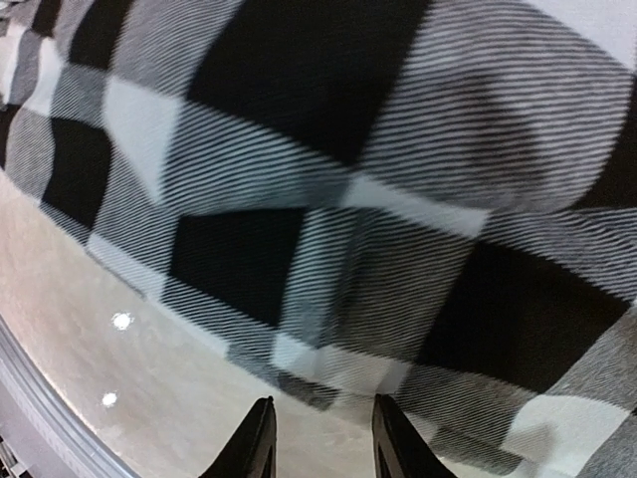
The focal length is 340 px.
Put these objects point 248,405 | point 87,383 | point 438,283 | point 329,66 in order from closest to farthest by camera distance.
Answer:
point 329,66 < point 438,283 < point 248,405 < point 87,383

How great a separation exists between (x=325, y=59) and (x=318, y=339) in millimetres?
65

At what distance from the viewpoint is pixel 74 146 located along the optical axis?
10.5 centimetres

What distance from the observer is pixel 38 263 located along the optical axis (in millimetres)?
159

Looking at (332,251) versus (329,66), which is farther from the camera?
(332,251)

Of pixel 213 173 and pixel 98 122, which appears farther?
pixel 98 122

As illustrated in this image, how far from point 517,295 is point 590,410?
0.183ft

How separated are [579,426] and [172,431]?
18.1cm

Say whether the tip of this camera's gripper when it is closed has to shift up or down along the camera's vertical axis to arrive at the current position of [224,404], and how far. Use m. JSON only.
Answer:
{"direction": "down", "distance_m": 0.019}

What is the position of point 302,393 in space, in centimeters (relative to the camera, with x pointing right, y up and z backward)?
(-0.6, -4.8, -9.8)

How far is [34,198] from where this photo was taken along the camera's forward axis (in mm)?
115

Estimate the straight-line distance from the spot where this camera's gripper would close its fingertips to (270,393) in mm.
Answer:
34

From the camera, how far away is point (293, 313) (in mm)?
84

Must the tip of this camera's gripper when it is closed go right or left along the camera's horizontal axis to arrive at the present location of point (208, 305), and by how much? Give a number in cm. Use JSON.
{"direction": "left", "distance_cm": 3.4}

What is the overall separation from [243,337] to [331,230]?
0.044 meters

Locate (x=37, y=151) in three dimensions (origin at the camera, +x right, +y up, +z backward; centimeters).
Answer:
(-12.5, 3.8, -11.1)

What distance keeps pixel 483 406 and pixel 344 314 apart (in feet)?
0.165

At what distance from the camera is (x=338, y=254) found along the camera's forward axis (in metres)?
0.075

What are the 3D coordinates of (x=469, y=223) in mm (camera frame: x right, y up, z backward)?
(29, 3, -62)

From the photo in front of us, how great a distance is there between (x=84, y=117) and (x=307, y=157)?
10.2 cm

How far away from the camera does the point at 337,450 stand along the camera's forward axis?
0.384 ft

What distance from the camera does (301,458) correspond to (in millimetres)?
124

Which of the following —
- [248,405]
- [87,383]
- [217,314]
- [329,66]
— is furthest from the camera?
[87,383]

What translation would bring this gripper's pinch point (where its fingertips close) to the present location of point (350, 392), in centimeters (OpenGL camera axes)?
(0.8, 0.7, -0.1)

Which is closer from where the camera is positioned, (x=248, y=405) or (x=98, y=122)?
(x=98, y=122)

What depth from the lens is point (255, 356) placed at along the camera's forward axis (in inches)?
3.70

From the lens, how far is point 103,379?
0.159 meters
